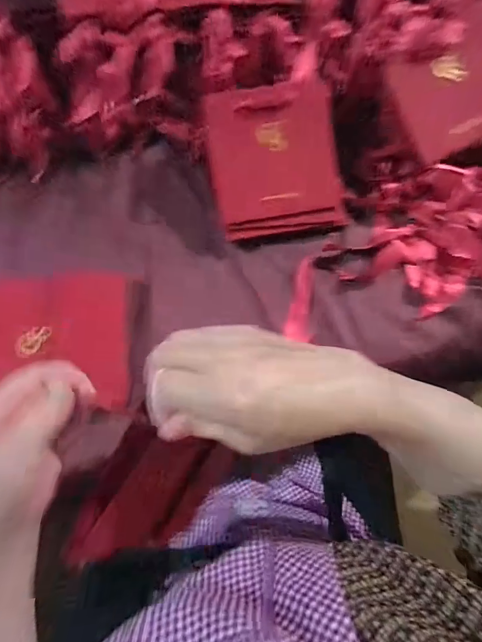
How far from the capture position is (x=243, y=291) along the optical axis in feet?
1.404

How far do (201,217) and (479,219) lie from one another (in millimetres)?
329

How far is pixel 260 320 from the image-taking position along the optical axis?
16.60 inches

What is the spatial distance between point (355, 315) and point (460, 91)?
29.0 cm

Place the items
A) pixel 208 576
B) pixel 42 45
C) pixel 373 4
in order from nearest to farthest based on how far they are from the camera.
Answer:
1. pixel 208 576
2. pixel 42 45
3. pixel 373 4

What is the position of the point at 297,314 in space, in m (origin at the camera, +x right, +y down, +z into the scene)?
(0.065, -0.008, 0.423)

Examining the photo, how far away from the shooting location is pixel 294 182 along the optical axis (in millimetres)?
440

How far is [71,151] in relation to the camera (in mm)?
460

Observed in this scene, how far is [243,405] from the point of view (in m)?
0.196

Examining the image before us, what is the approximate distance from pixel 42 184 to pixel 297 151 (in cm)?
32.0

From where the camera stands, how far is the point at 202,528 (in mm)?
430

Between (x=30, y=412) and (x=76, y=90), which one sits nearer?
(x=30, y=412)

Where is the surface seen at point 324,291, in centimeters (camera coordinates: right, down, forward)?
(9.8, -3.4, 42.9)

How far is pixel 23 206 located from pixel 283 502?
510mm

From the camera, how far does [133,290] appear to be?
41.3 cm

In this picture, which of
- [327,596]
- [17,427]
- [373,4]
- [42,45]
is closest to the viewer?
[17,427]

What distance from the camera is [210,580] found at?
12.02 inches

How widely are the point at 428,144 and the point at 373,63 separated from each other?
0.116 m

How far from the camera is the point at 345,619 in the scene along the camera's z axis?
23.3 cm

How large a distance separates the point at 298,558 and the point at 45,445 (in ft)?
0.692

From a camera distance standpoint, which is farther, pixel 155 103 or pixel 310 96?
pixel 155 103

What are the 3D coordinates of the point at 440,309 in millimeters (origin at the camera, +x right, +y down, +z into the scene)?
(222, -13, 403)

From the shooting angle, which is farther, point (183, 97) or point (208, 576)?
point (183, 97)
